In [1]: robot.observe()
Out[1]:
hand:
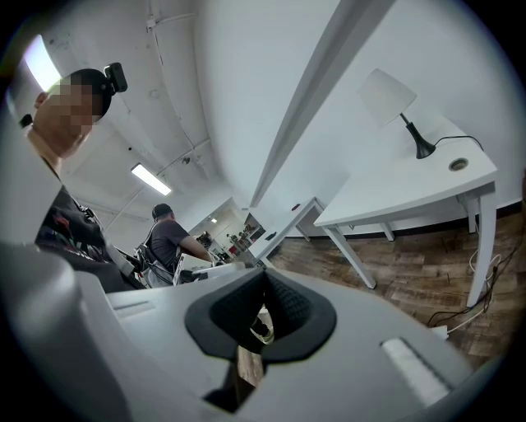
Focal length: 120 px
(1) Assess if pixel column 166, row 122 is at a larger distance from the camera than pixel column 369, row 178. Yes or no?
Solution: yes
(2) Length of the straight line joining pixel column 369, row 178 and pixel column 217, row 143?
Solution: approx. 2.72 metres
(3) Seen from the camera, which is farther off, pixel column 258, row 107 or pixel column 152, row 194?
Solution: pixel column 152, row 194
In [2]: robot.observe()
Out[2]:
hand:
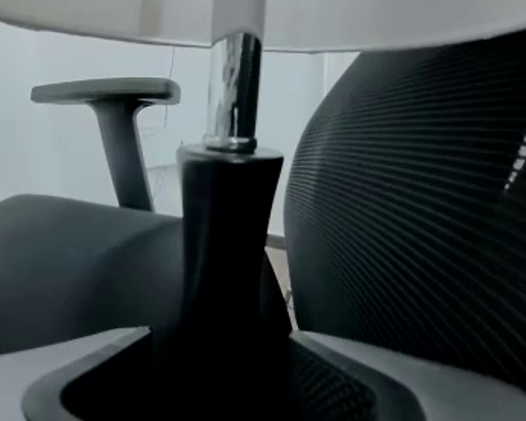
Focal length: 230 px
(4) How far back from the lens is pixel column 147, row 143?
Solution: approx. 0.99 metres
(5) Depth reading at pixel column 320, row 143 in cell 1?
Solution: approx. 0.95 metres
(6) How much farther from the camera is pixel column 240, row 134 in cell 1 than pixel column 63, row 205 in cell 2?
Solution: 1.27 metres
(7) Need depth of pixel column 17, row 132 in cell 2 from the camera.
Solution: approx. 0.53 metres
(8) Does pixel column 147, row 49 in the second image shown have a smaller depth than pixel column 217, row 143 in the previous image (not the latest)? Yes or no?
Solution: yes
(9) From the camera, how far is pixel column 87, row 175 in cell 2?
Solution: approx. 0.77 metres
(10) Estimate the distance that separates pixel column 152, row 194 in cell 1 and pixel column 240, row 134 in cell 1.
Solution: approx. 3.07 metres
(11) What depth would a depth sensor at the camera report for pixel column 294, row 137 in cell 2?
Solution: approx. 1.01 metres
